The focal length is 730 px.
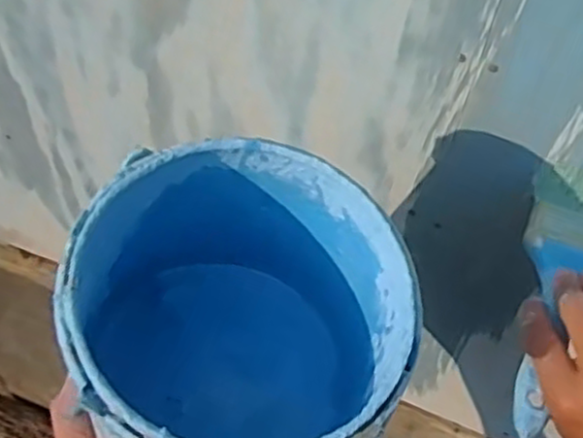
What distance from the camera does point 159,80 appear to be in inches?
23.43

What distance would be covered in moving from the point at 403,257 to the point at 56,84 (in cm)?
43.3

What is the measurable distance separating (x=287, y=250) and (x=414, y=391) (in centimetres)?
41.8

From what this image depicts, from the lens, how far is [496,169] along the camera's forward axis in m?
0.527

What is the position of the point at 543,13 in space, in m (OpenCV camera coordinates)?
(0.146, -0.119, 0.420)

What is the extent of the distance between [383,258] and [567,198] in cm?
20.2

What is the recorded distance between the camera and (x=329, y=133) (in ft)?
1.856

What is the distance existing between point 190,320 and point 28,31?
31.6cm

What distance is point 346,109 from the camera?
0.540 meters

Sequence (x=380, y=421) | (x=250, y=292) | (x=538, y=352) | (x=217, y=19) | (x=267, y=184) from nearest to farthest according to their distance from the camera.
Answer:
(x=380, y=421) → (x=267, y=184) → (x=538, y=352) → (x=250, y=292) → (x=217, y=19)

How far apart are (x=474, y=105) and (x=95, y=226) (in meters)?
0.281

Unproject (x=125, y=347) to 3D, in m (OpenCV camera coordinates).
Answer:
(-0.099, 0.077, 0.439)

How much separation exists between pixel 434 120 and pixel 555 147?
0.084 m

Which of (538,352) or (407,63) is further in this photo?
(407,63)

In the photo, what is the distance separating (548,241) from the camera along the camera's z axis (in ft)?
1.574

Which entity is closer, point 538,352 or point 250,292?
point 538,352

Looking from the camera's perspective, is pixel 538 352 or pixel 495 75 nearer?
pixel 538 352

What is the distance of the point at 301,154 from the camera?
34.7 cm

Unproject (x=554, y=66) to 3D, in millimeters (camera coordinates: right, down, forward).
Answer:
(160, -93, 442)

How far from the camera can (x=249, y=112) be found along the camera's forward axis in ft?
1.912

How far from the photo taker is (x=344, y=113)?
0.543 metres

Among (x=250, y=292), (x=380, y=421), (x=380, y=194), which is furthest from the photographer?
(x=380, y=194)

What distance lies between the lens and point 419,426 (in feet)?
2.785
